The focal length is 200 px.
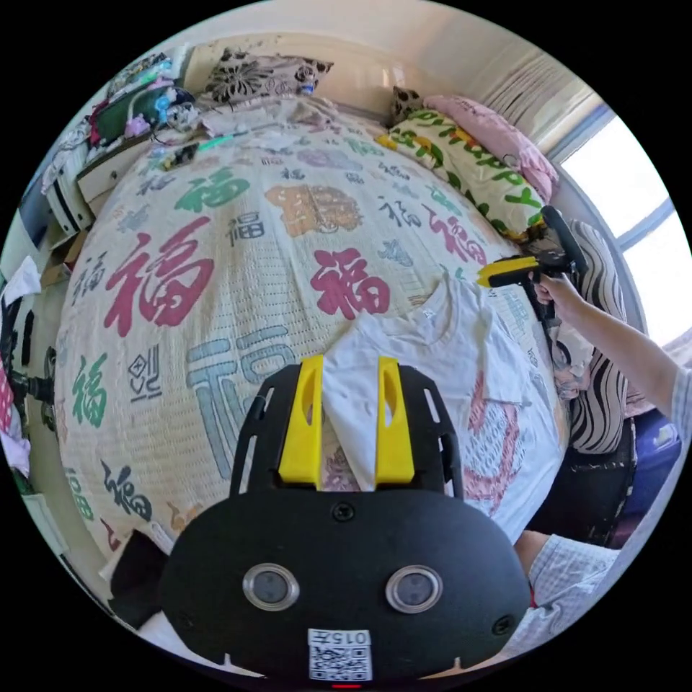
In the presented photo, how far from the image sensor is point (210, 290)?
8.26 inches

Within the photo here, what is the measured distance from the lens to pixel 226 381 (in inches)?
7.52

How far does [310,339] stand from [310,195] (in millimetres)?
305

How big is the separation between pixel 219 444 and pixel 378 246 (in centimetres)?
36.6

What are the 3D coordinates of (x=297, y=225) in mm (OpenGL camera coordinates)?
(-84, 207, -284)

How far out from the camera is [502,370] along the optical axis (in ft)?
1.075

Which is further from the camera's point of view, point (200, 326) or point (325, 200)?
point (325, 200)

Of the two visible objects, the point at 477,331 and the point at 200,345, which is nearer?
the point at 200,345

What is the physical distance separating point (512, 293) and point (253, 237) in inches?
25.87

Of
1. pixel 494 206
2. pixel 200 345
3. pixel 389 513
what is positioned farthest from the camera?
pixel 494 206

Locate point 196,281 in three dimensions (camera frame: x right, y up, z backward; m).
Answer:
(-0.199, 0.094, -0.210)

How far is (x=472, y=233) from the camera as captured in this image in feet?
1.589

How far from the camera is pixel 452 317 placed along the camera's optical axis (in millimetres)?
318

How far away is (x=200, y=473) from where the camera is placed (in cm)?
15.5

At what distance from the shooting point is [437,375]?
10.86 inches

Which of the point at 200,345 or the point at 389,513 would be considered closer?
the point at 389,513

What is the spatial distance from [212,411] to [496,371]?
442 mm

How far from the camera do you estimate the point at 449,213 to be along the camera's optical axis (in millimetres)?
475

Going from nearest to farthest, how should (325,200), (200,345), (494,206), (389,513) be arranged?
(389,513) → (200,345) → (325,200) → (494,206)

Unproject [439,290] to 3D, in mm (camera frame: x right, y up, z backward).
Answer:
(158, 111, -326)

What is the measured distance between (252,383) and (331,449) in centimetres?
11.2

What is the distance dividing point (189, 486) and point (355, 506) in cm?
21.9

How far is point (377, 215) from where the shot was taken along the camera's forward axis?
0.351m
